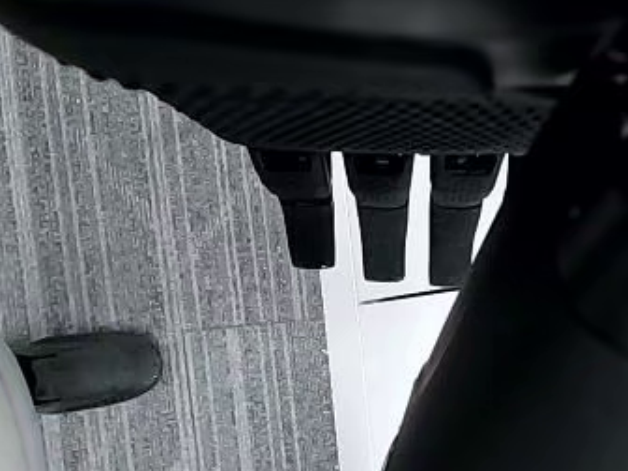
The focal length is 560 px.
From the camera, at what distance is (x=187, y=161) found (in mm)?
619

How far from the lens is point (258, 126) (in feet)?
0.29

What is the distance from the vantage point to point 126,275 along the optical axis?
0.58 metres

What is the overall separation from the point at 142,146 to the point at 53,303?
0.17 m

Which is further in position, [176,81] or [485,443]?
[176,81]

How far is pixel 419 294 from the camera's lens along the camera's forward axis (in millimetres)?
445

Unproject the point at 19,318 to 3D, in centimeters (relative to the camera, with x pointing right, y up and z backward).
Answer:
(-25.8, -7.8, -54.8)

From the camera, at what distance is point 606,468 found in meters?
0.04

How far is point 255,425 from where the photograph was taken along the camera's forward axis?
59.6 cm

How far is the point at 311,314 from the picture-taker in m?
0.64

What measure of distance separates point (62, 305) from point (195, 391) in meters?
0.14

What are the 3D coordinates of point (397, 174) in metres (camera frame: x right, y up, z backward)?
(0.019, 0.014, -0.130)

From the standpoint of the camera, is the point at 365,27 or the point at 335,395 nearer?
the point at 365,27

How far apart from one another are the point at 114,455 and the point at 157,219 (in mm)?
232

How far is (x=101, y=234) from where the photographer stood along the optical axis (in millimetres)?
581

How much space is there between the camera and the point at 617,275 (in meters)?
0.04

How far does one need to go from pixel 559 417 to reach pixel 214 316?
0.58m

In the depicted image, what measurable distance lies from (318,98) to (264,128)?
22 mm

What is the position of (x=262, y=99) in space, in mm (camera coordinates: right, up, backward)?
(-6, 16, -73)

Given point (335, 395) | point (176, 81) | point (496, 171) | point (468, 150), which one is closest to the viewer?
point (176, 81)

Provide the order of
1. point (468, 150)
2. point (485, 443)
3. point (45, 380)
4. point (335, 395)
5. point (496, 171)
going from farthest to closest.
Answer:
point (335, 395), point (45, 380), point (496, 171), point (468, 150), point (485, 443)

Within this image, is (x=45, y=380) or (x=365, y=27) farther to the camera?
(x=45, y=380)

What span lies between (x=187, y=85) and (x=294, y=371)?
0.58 meters
